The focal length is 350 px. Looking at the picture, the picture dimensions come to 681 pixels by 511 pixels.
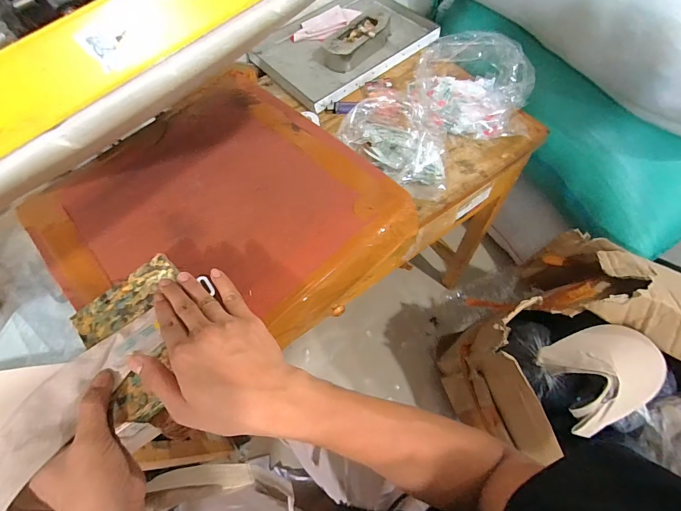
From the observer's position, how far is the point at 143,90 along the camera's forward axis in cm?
18.1

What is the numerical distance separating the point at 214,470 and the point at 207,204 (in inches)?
12.94

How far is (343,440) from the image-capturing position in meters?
0.293

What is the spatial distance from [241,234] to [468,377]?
0.756 meters

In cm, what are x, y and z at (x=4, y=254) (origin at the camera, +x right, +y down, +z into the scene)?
(-57.9, -0.2, 60.7)

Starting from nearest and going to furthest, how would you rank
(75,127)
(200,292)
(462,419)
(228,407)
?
(75,127), (228,407), (200,292), (462,419)

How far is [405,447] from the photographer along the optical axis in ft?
1.006

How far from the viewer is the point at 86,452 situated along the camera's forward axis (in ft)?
0.937

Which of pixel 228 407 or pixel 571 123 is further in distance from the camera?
pixel 571 123

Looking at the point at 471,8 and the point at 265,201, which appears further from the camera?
the point at 471,8

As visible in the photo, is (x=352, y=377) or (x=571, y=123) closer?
(x=571, y=123)

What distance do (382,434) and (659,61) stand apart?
0.796 metres

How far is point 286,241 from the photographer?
42.2 centimetres

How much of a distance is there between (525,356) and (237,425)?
708mm

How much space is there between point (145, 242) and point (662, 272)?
1.002 m

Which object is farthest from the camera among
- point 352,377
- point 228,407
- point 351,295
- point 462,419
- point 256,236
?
point 352,377

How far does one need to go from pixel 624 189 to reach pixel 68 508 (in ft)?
3.708

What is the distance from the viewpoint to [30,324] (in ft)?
1.743

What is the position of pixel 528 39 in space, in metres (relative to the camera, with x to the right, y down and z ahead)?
(0.441, -0.507, 0.825)

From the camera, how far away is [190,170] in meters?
0.488

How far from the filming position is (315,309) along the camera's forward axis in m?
0.403

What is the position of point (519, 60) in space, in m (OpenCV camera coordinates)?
(0.314, -0.340, 0.615)

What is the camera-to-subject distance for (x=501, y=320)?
0.778m
